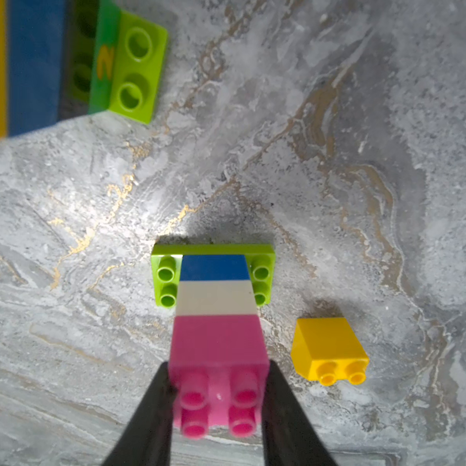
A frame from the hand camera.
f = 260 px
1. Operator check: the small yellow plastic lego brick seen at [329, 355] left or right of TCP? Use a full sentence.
Horizontally, the small yellow plastic lego brick seen at [329, 355] is offset from the gripper to the right.
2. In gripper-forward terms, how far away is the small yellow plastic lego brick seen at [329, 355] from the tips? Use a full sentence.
The remaining forward travel before the fingers are even with the small yellow plastic lego brick seen at [329, 355] is 35 mm.
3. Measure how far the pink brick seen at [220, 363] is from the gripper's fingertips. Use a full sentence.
The distance separating the pink brick seen at [220, 363] from the fingertips is 22 mm.
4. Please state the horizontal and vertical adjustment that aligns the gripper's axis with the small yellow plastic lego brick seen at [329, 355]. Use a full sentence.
The in-plane displacement from the gripper axis to the small yellow plastic lego brick seen at [329, 355] amounts to 57 mm to the right and 31 mm down.
